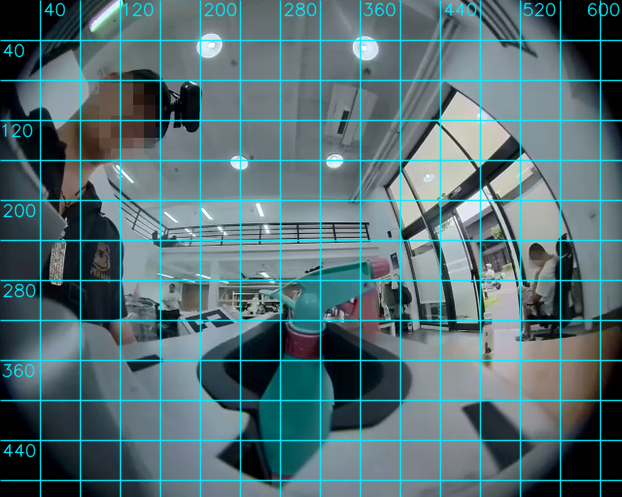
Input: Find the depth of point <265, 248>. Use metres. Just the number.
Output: 3.93
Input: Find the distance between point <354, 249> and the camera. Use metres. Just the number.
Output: 4.17
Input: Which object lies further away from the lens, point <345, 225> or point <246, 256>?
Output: point <345, 225>
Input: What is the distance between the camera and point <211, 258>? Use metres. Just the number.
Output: 3.83
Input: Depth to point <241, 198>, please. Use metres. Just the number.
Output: 4.21
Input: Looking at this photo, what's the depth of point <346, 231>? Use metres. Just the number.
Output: 4.47
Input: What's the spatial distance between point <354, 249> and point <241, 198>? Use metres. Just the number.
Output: 3.77
